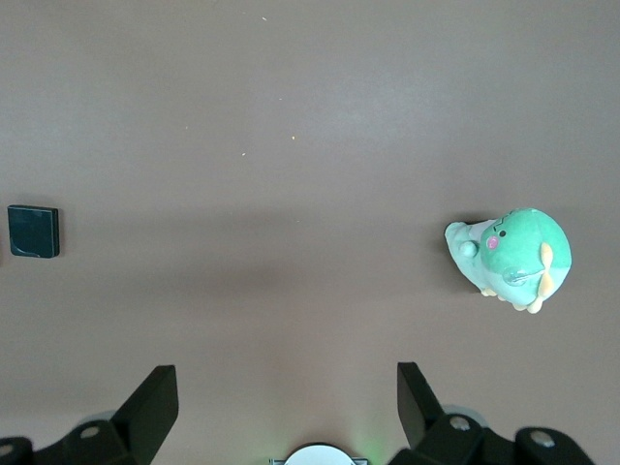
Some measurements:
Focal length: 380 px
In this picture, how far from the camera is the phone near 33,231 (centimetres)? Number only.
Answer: 61.0
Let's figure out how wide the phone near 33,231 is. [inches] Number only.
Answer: 3.1
